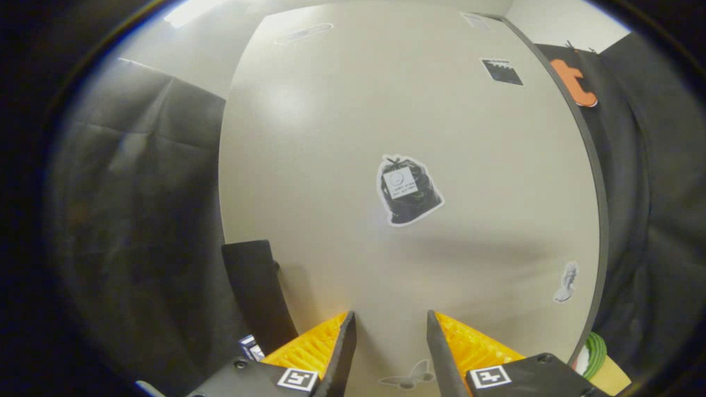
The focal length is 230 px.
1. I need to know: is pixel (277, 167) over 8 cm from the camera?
Yes
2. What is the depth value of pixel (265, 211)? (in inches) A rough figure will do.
7 in
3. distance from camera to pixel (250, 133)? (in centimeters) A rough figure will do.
19 cm
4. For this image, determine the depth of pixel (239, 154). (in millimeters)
191 mm
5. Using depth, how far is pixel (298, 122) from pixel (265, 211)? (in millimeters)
89 mm
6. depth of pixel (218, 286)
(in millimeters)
561 mm
